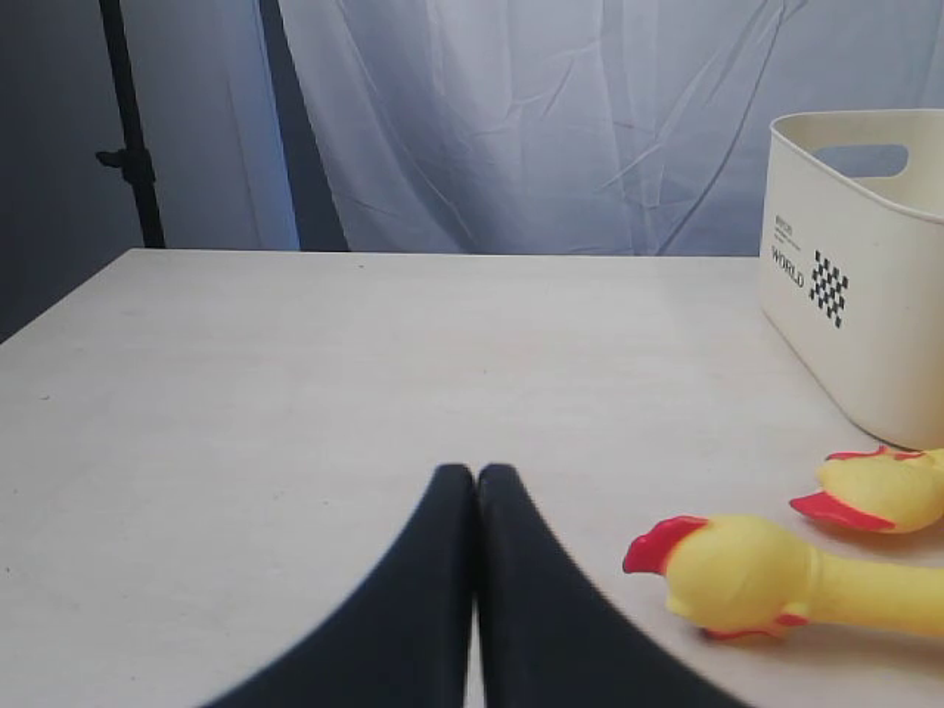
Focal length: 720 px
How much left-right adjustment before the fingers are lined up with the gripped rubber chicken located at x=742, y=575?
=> Around 10.7cm to the right.
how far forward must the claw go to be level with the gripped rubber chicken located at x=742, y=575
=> 13.9cm in the pointing direction.
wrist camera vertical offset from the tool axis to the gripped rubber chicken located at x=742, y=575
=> Target offset 12.7cm down.
